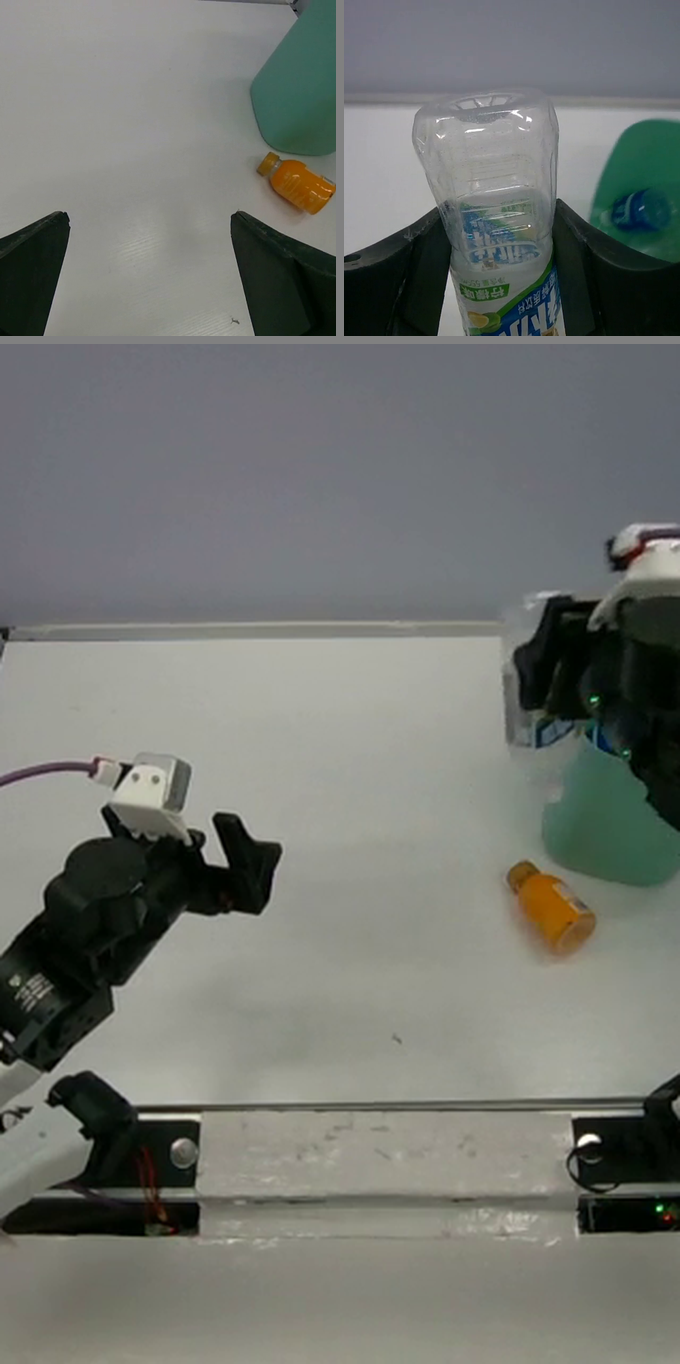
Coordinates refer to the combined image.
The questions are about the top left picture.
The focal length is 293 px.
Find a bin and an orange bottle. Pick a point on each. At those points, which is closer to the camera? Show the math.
Bin: pixel (331, 82), depth ≈ 40.4 cm
Orange bottle: pixel (298, 184), depth ≈ 45.6 cm
Comparison: 40.4 < 45.6
Closer: bin
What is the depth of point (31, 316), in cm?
10.7
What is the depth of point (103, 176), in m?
0.418
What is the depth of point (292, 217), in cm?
49.6
